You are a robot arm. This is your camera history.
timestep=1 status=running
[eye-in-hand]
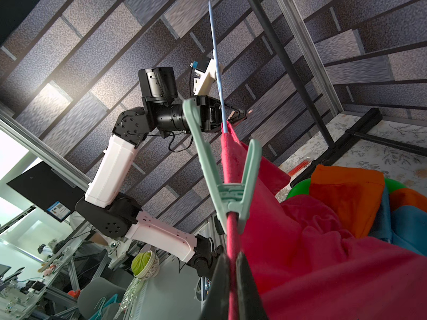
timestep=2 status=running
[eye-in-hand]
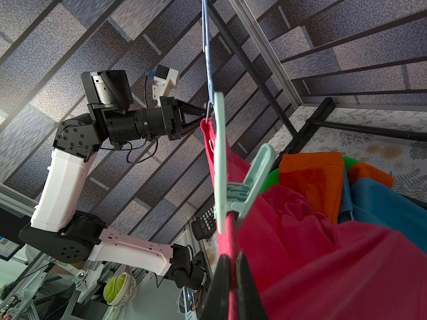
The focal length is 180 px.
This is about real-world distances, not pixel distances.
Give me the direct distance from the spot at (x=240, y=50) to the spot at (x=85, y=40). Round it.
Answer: 49 centimetres.
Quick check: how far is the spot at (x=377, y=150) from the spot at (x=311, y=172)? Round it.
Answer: 21 centimetres.
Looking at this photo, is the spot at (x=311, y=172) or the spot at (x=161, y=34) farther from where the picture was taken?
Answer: The spot at (x=161, y=34).
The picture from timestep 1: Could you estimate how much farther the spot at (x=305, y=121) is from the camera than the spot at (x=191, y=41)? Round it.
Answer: 16 centimetres.
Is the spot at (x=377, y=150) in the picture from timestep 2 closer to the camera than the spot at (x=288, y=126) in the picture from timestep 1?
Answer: Yes.
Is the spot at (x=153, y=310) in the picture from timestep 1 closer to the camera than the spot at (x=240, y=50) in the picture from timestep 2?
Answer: No.
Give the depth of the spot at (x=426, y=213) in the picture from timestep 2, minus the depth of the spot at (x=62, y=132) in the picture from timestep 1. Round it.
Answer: -45 centimetres.
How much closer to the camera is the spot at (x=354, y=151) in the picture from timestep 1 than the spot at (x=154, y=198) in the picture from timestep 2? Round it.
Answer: 26 centimetres.
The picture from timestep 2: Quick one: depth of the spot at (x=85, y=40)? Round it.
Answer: 60 centimetres.
